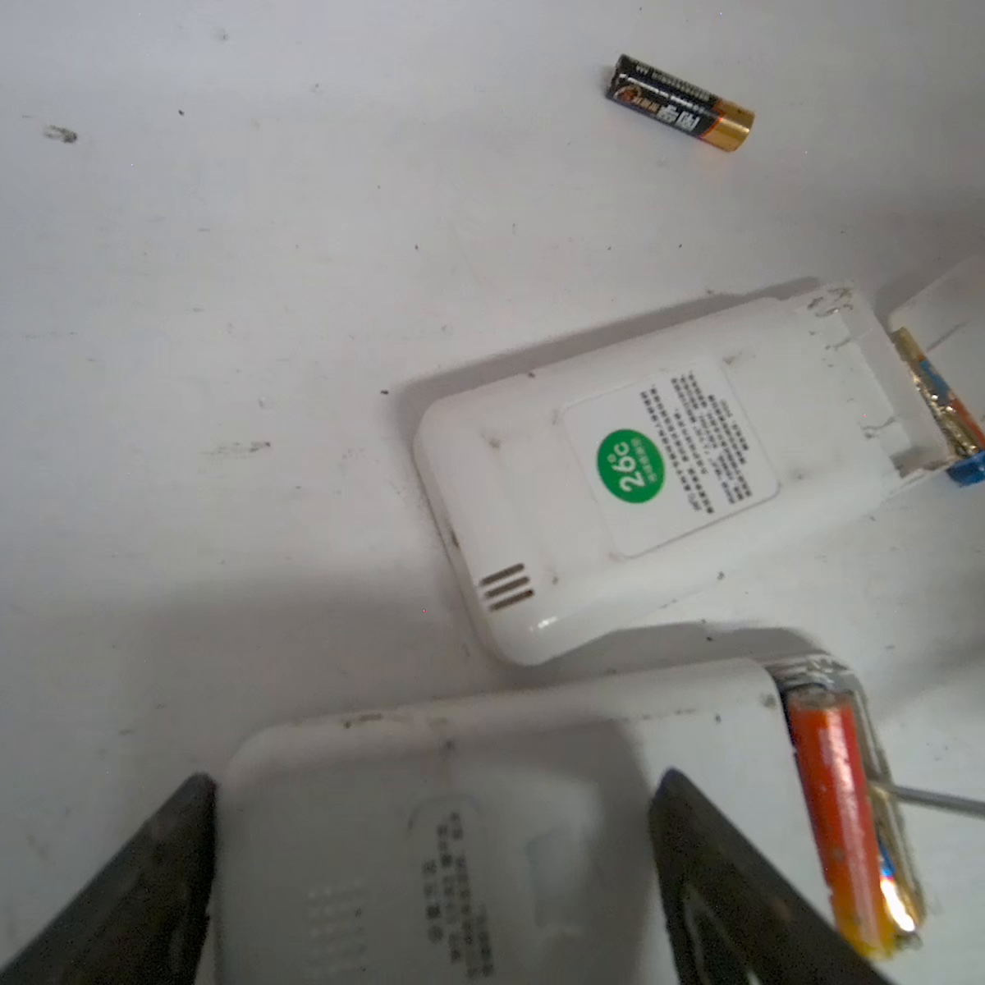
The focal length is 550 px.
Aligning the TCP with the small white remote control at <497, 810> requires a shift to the right.
